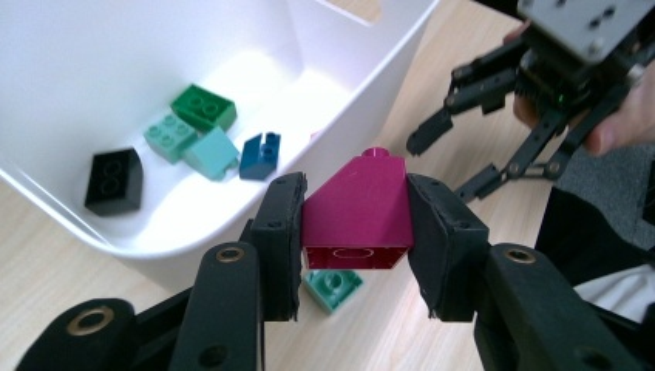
Measuring x from the photo's centre, increasing to the right, is the green brick @ 207,112's horizontal error positive or negative?
1. positive 2. negative
-> 2.
Someone directly in front of the camera, looking back at it, wants to face the green brick @ 207,112. Should they turn right or left?
1. left 2. right
-> 2.
